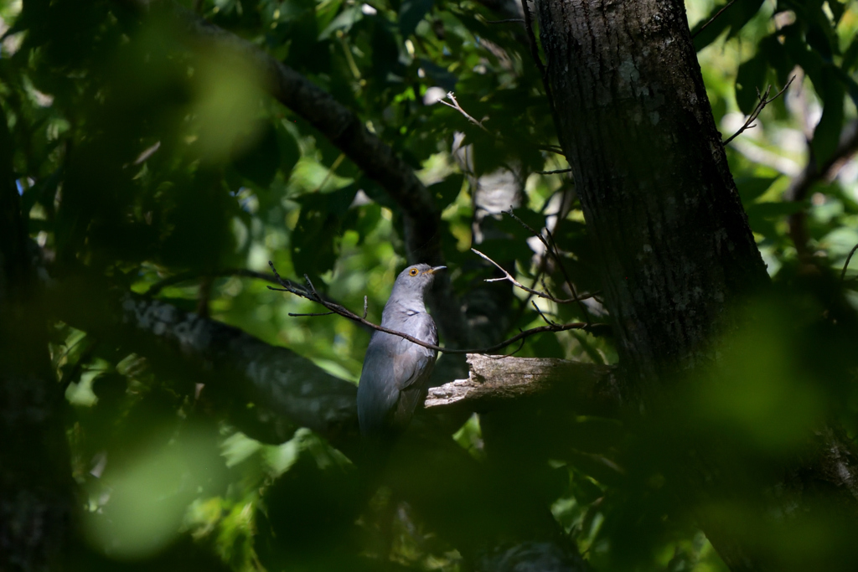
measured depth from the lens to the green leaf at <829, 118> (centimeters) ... 98.2
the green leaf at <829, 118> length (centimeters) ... 12.0
